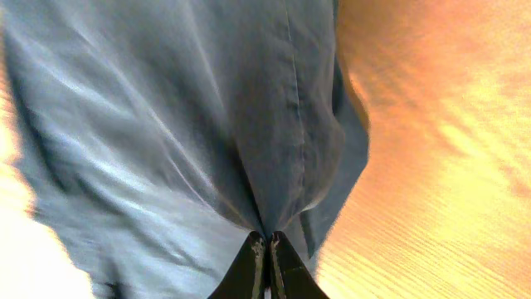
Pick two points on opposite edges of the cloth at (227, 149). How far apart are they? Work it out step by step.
Actual span ≈ 33.4 cm
Opposite edges: (22, 149), (367, 149)
Apparent span = 367 − 22 = 345 px
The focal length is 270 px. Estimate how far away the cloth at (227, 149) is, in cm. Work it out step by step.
Depth = focal length × actual span / apparent span = 270 × 33.4 / 345 = 26.1 cm
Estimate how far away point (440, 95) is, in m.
0.232
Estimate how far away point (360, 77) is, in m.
0.231
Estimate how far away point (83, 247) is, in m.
0.281
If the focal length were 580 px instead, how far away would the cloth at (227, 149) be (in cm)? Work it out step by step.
Depth = focal length × actual span / apparent span = 580 × 33.4 / 345 = 56.2 cm
